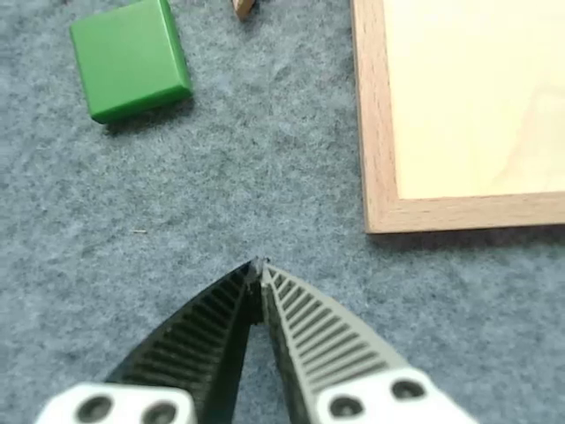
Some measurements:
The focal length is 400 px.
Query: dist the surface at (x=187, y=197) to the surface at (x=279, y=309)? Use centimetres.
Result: 5.7 cm
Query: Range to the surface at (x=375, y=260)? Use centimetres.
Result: 13.1 cm
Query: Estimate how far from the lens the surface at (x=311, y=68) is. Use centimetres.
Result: 13.8 cm
